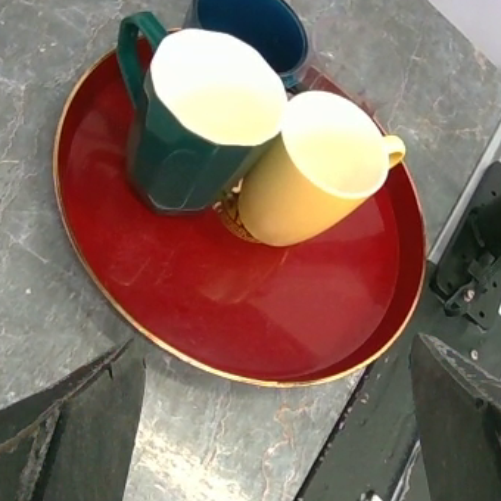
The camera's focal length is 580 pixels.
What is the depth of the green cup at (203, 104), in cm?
35.6
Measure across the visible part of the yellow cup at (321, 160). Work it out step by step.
Actual size ≈ 11.7 cm
Endpoints: (261, 240), (360, 110)
Apparent size = √((360 - 261)² + (240 - 110)²) = 163 px
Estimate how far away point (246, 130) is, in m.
0.331
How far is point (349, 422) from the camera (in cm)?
42.4
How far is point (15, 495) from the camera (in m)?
0.078
